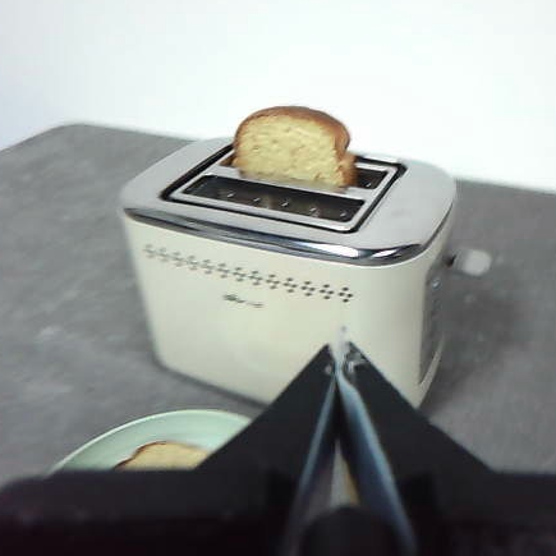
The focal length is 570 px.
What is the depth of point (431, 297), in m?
0.415
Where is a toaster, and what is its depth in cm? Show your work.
Position in the image: (257, 269)
Edges: (133, 260), (440, 286)
Size in pixels = √((440 − 133)² + (286 − 260)²) = 308 px
Actual size ≈ 23.3 cm
Distance = focal length × actual size ÷ size in pixels = 570 × 23.3 ÷ 308 = 43.1 cm
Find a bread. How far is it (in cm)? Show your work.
Position in the image: (283, 143)
Edges: (234, 137), (345, 149)
Size in pixels = √((345 − 234)² + (149 − 137)²) = 112 px
Actual size ≈ 9.3 cm
Distance = focal length × actual size ÷ size in pixels = 570 × 9.3 ÷ 112 = 47.3 cm
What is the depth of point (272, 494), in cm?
6.0
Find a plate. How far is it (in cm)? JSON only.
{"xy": [208, 428], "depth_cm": 44.6}
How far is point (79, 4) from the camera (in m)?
0.938
